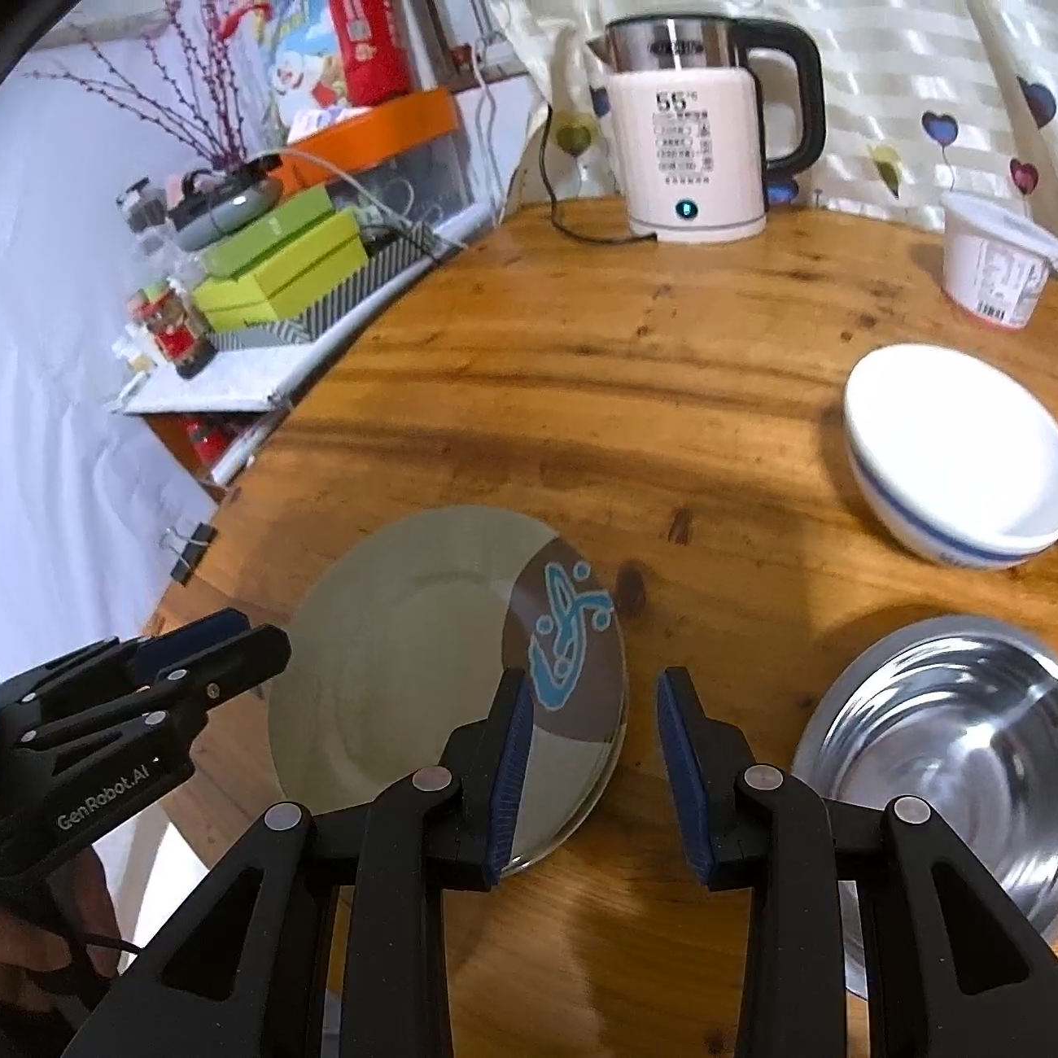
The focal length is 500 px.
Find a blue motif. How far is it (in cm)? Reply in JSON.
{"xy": [557, 674], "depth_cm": 16.2}
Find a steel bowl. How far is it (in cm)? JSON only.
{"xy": [964, 714], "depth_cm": 13.7}
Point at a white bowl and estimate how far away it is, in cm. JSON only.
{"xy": [959, 461], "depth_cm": 17.5}
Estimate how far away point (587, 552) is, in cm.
22.3
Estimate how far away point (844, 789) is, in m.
0.141
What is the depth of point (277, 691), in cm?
17.4
